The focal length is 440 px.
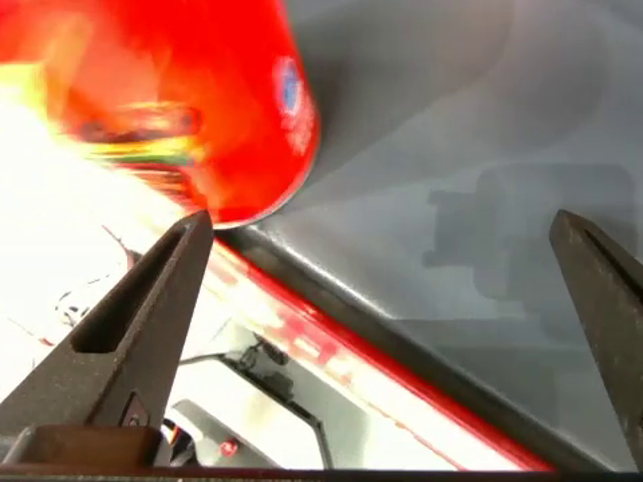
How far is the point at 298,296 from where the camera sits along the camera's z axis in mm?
155

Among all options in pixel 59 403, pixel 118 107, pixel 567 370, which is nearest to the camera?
pixel 59 403

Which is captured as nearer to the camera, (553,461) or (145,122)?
(145,122)

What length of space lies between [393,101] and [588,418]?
12.1cm

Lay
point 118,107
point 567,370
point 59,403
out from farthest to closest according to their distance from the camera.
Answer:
point 567,370 → point 118,107 → point 59,403

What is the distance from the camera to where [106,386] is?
7.2 centimetres

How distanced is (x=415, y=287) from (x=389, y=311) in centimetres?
1.2

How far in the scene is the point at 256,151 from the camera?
0.418 feet

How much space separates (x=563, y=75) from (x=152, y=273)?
0.489ft

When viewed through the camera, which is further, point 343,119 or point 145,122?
point 343,119

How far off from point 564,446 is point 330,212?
0.105 metres

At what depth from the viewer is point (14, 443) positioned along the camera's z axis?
64 millimetres

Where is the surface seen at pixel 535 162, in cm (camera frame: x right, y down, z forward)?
(7.3, -2.7, 14.6)

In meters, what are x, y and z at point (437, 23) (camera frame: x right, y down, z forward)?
(0.043, -0.080, 0.159)

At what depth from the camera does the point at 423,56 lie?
0.517ft

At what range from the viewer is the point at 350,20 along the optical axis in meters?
0.165

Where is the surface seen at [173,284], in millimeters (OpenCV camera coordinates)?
(-33, 10, 100)

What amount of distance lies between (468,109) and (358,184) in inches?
1.86

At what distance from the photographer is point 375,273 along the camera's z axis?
14.7 centimetres

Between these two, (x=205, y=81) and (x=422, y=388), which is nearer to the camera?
(x=205, y=81)

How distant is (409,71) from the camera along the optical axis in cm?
15.7

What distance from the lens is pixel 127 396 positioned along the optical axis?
79 millimetres

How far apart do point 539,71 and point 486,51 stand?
0.020 meters
